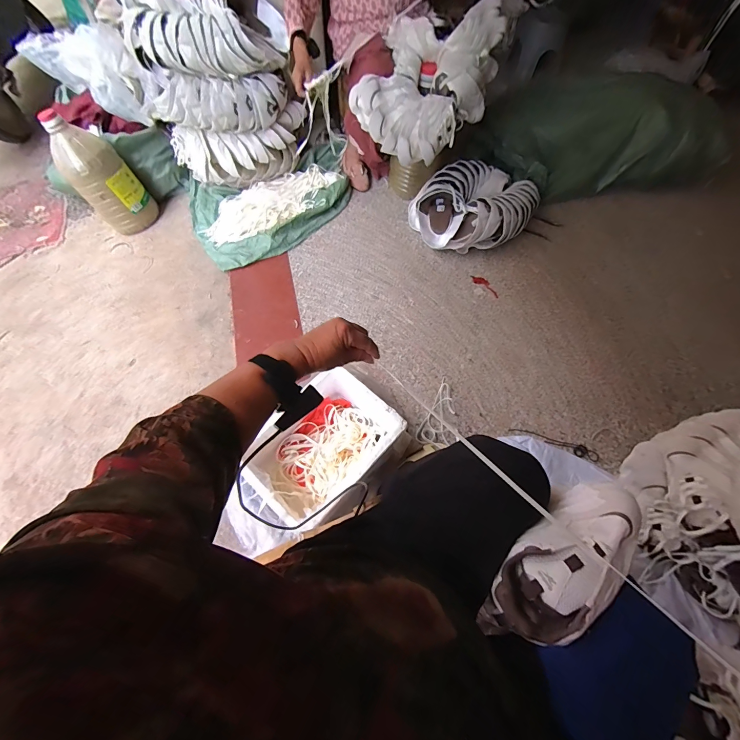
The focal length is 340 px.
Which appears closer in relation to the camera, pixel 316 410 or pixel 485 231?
pixel 316 410

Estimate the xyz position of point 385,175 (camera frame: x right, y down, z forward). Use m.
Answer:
(0.063, -0.813, 1.437)

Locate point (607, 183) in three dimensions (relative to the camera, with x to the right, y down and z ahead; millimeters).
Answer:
(965, -758, 1399)

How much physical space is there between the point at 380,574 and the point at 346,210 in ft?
4.37

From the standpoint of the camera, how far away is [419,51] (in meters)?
1.09

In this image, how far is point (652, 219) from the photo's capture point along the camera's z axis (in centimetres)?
140.3

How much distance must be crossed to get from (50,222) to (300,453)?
1.65 meters

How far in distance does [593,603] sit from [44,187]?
95.87 inches

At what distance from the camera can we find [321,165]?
4.753ft

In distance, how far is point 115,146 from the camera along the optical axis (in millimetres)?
1270

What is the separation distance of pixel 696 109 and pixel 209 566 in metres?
1.96

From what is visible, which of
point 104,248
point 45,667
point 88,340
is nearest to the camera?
point 45,667

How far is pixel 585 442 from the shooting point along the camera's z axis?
95.5 centimetres

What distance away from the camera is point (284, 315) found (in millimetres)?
1190

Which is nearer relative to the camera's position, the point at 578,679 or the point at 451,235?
the point at 578,679

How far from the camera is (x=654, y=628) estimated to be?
1.370 ft

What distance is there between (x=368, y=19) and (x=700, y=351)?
156.0cm

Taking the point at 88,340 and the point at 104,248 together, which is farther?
the point at 104,248

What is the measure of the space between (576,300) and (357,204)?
90.1 cm

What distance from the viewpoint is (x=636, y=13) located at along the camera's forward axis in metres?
1.83

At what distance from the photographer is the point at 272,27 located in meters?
1.20

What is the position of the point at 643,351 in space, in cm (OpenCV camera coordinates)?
(87.4, -5.8, 109.9)

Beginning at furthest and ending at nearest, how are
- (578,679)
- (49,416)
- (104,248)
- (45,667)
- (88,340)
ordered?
(104,248) → (88,340) → (49,416) → (578,679) → (45,667)
